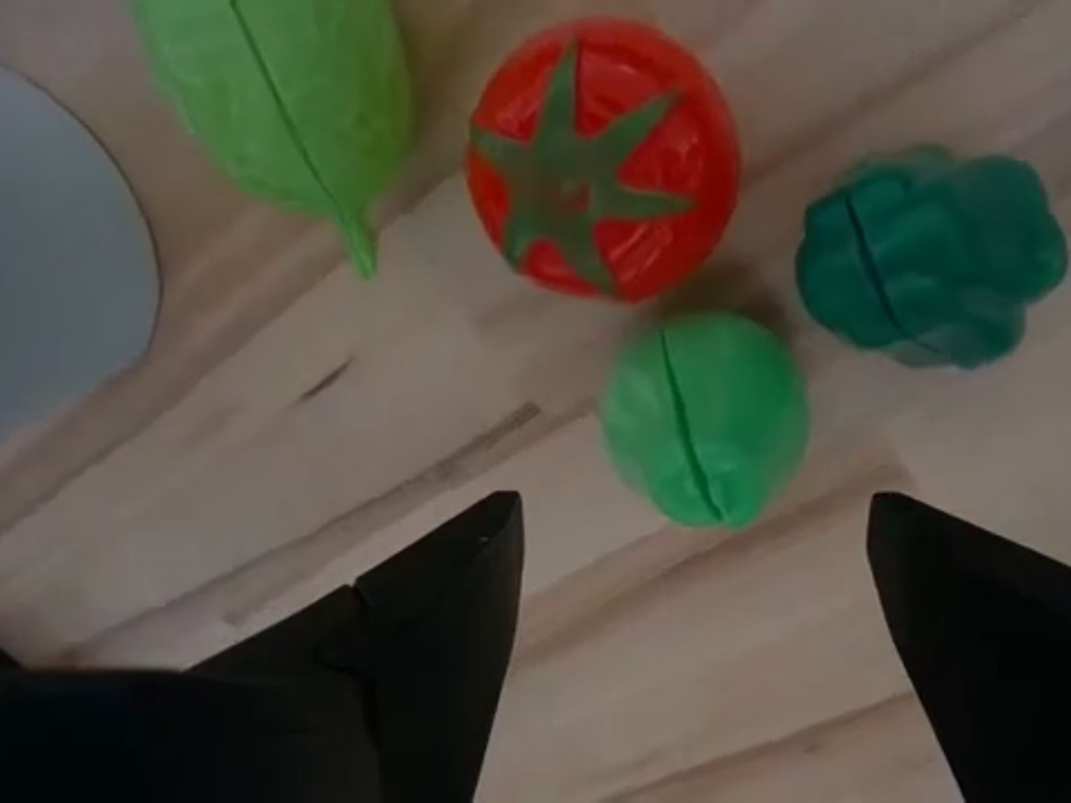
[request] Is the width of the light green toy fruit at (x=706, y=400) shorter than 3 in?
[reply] yep
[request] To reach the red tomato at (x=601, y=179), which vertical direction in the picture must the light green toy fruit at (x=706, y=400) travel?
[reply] up
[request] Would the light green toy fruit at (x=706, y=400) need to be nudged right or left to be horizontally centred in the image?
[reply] left
